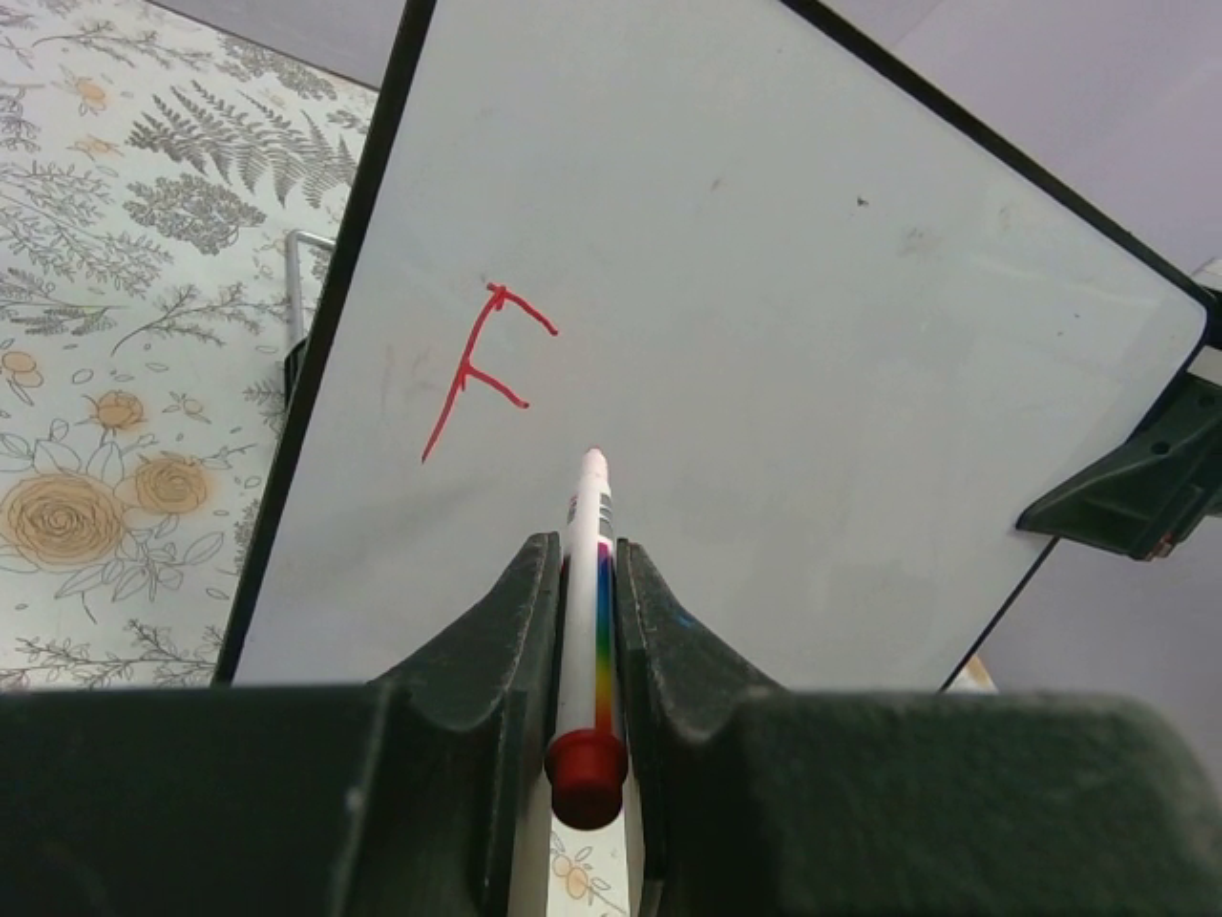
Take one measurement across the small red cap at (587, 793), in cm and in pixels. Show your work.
Physical size ≈ 1.1 cm
Edge pixels: (587, 730), (587, 830)
Size in the image = 830 - 730 = 100 px
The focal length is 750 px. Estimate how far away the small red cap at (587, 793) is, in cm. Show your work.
Depth = focal length * physical size / size in the image = 750 * 1.1 / 100 = 8.3 cm
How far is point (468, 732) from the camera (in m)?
0.04
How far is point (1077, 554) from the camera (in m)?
0.72
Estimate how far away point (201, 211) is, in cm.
39.9
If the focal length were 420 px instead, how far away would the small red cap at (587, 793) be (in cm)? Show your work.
Depth = focal length * physical size / size in the image = 420 * 1.1 / 100 = 4.6 cm
